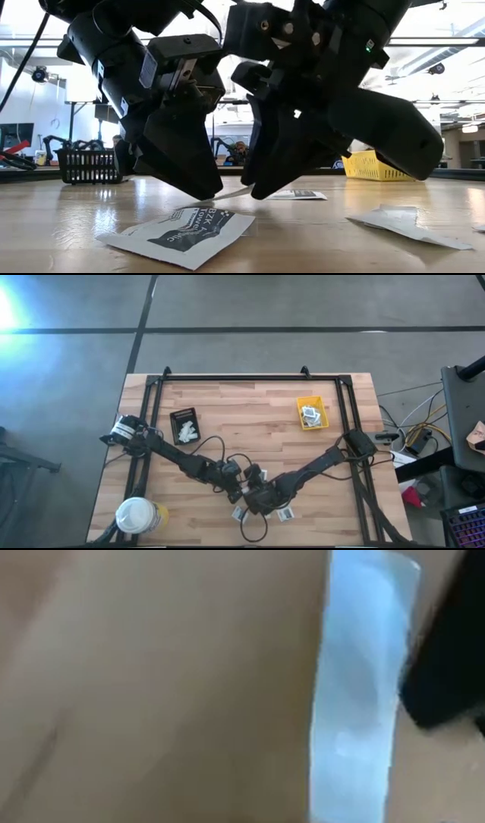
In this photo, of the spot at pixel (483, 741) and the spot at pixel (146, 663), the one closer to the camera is the spot at pixel (146, 663).
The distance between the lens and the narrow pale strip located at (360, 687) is 11.6 cm.
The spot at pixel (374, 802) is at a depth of 11.5 cm.
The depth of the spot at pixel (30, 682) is 9.9 cm.
